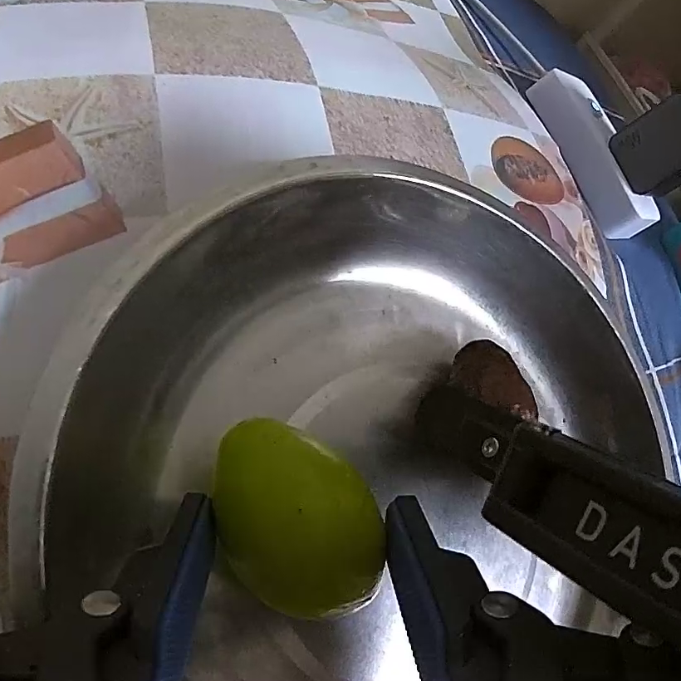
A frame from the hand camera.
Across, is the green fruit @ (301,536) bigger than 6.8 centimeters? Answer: No.
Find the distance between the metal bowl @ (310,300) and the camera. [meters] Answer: 0.162 meters.
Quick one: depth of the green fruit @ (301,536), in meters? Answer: 0.104 meters.
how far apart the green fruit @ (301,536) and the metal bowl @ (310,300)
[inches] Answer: 3.2 inches.
